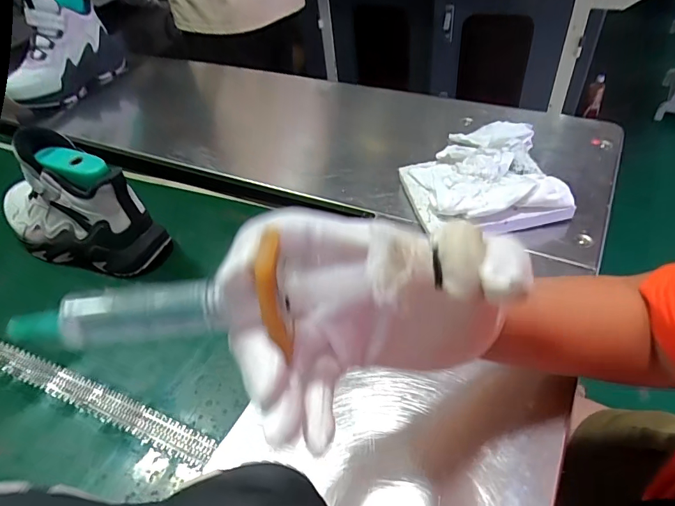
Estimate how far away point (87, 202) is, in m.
0.468
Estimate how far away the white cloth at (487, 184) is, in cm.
52.4
